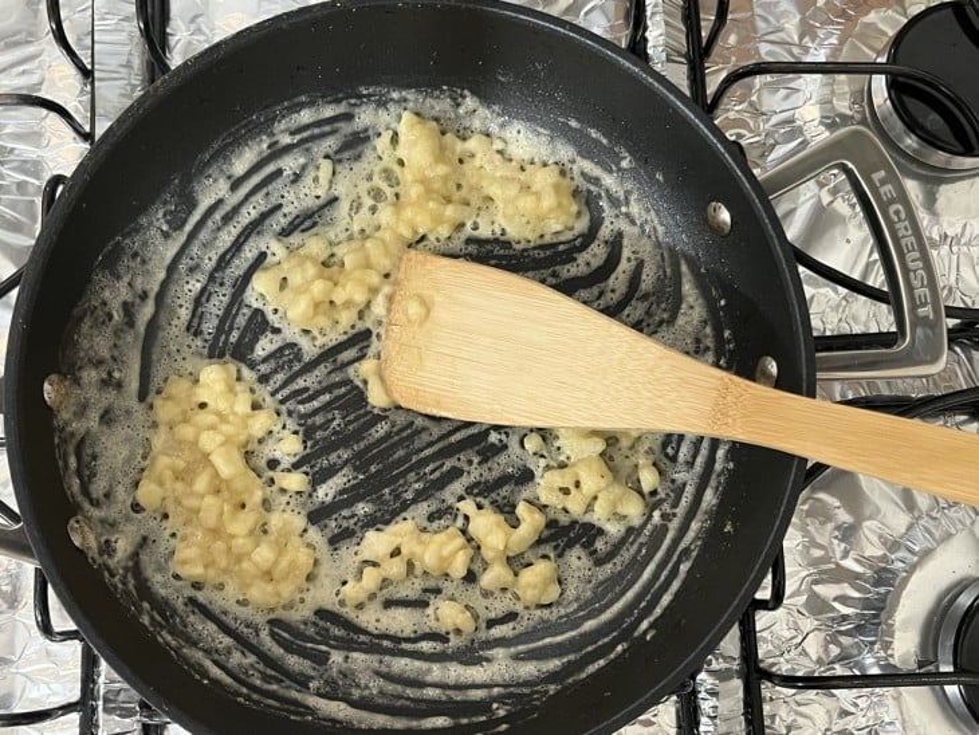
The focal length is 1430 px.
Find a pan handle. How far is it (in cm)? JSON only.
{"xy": [895, 256], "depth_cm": 52.2}
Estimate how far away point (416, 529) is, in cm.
57.5
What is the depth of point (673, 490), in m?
0.586
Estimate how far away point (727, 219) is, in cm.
57.0
